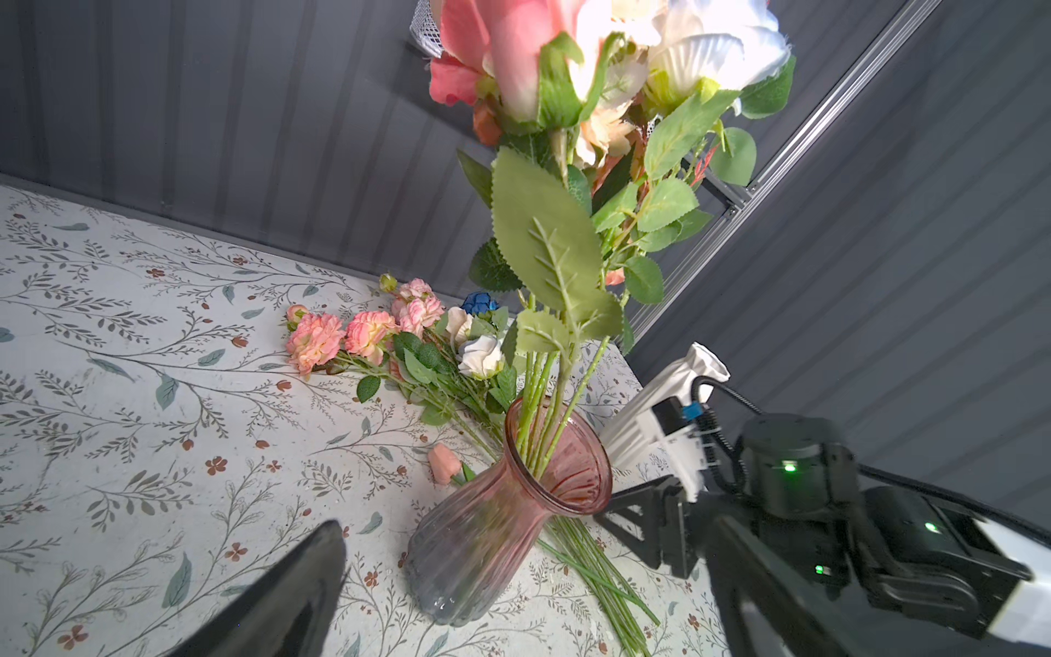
Taking the top-left corner as the origin, which would have the minimum y pixel coordinate, the pink rose seen at <315, 340> or the vase?
Options: the vase | the pink rose
Answer: the pink rose
If the robot must leave behind whichever item appears nearer the top of the photo, which of the pink rose seen at <315, 340> or the vase does it take?
Options: the vase | the pink rose
Answer: the vase
